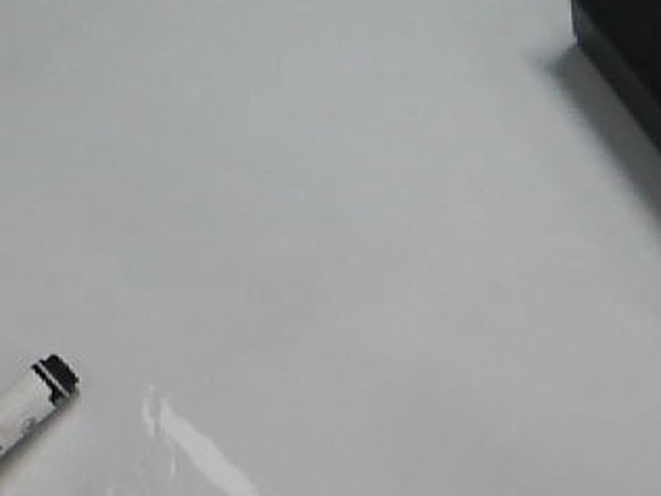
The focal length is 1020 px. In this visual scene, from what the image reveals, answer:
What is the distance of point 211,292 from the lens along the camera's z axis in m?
0.33

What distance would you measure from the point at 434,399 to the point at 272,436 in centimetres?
5.0

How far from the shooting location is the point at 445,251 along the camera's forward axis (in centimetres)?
30.8

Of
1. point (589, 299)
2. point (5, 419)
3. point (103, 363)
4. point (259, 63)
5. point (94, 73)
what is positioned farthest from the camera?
point (94, 73)

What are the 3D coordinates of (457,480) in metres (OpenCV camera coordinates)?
(0.034, 0.062, 0.274)

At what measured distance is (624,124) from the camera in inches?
12.05

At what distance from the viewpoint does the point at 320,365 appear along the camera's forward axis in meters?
0.30

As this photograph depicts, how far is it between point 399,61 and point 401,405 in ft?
0.40

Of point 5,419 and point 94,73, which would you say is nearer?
point 5,419

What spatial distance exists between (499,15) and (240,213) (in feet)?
0.34

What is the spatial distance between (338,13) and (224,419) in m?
0.15

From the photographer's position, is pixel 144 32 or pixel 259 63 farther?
pixel 144 32

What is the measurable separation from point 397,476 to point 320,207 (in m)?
0.09

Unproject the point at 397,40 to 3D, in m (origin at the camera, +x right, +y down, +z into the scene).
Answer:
(0.022, -0.069, 0.353)

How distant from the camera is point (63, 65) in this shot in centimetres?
41.1

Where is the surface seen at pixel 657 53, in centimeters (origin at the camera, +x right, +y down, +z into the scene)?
(8.5, -5.1, 28.4)

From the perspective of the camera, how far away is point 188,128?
14.55 inches

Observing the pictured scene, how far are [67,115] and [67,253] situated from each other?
64mm

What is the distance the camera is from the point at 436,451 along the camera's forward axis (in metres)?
0.28

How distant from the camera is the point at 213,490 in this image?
0.30 meters

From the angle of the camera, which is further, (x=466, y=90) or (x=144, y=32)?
(x=144, y=32)

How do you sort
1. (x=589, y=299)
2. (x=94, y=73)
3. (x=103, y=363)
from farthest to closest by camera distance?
(x=94, y=73) → (x=103, y=363) → (x=589, y=299)

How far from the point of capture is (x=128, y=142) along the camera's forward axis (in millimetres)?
377
